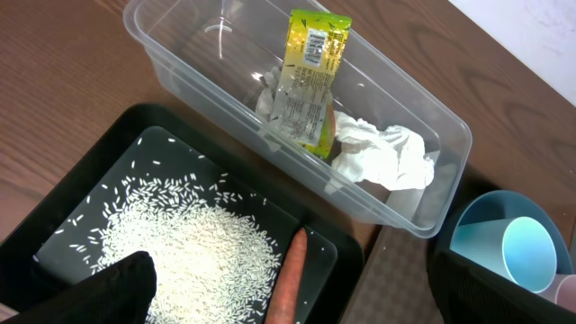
To be in line with the light blue cup, the fingertips should slide 21.4 cm to the right.
The side-to-side move that centers the gripper on the white tissue @ (381, 157) is 9.5 cm to the right.
Measured against the claw, the black tray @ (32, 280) lies left.
The end effector points straight at the orange carrot after shifting 0.5 cm to the left and 16.8 cm down.
Looking through the camera, the light blue cup is about 29.5 cm away.
Going by the hand-eye camera, the hand must shift toward the black tray down.
